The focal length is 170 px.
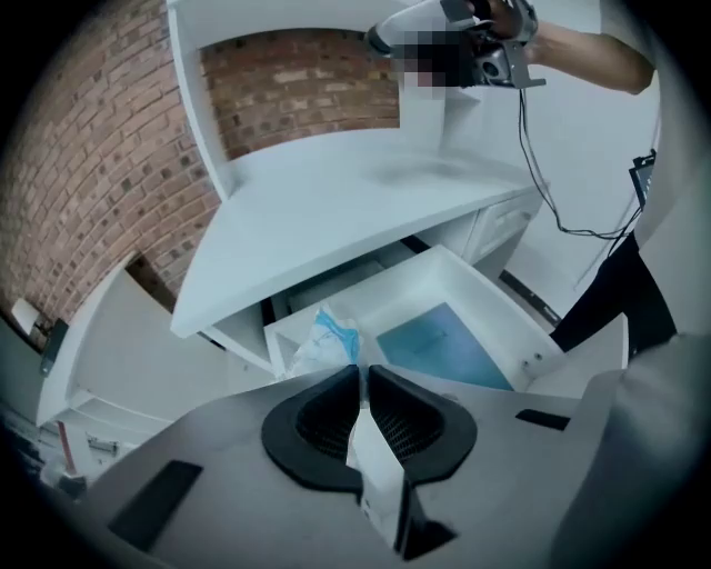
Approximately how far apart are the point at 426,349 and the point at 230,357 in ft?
1.329

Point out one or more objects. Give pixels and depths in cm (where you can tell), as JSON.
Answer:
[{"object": "brick wall", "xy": [100, 167]}, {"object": "open desk drawer", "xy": [489, 292], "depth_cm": 23.4}, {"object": "blue sheet", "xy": [437, 345], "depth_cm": 25.5}]

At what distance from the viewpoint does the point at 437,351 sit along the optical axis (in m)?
0.248

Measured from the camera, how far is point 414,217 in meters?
0.159

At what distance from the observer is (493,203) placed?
0.222m

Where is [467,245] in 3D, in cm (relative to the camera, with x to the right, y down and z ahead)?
(20.3, -7.6, 28.6)

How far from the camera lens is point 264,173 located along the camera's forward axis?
408 mm

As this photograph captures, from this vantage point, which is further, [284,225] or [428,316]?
[428,316]

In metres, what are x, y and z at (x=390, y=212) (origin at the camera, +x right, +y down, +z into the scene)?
(0.032, -0.076, 0.168)

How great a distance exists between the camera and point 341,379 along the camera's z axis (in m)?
0.081

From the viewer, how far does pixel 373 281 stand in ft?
0.842

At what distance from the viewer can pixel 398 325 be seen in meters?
0.287

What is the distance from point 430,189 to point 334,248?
177 millimetres

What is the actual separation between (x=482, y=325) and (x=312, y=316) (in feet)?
0.942

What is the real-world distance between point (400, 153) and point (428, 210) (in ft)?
1.119

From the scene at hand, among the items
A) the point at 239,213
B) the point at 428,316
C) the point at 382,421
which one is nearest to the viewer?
the point at 382,421

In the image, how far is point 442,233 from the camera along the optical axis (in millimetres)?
324
